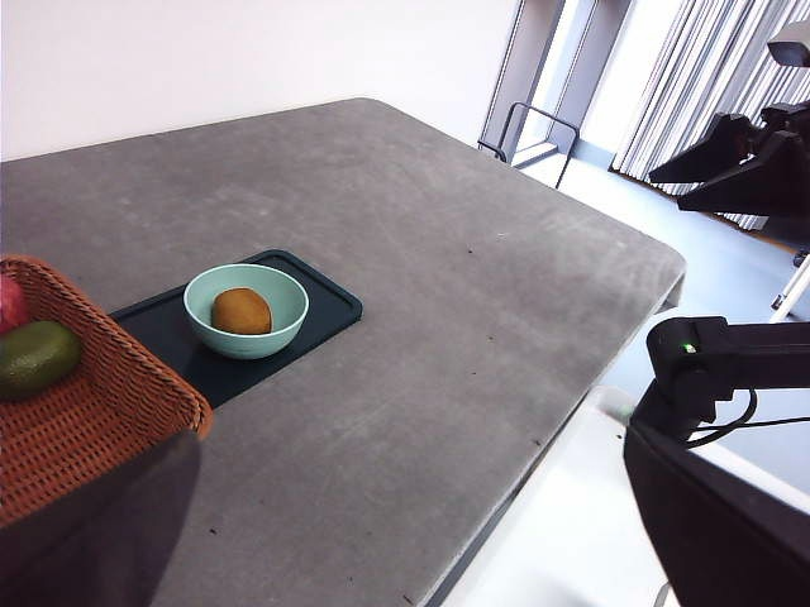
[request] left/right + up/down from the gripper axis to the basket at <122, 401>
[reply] 25.1 cm left, 17.9 cm down.
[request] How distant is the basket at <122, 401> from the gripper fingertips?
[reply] ~45.0 cm.
